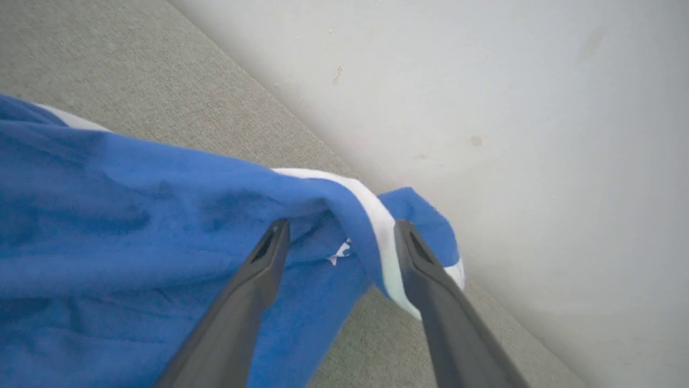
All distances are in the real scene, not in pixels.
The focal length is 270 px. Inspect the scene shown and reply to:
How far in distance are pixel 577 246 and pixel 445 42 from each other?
0.672 ft

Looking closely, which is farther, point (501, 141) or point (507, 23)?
point (501, 141)

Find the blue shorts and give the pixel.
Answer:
(107, 215)

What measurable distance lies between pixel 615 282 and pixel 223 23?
1.503ft

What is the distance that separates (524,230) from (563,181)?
0.061 meters

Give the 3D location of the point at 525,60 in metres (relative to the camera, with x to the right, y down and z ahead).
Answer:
(0.116, -0.100, 0.166)

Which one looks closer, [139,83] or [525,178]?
[139,83]

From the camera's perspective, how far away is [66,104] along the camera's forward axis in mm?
135

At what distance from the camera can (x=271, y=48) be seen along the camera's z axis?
26.4 cm

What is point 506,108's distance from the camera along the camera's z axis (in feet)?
0.621

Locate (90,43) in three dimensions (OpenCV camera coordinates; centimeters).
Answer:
(-16.9, -11.3, 16.5)

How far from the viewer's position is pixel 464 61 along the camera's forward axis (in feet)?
0.606

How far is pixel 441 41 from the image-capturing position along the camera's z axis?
18.4cm

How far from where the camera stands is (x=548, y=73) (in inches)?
6.43

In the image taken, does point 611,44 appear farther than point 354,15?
No

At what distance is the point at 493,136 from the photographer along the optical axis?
20.6cm

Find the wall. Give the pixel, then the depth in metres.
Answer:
(484, 80), 0.186 metres

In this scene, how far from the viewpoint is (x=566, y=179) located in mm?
198
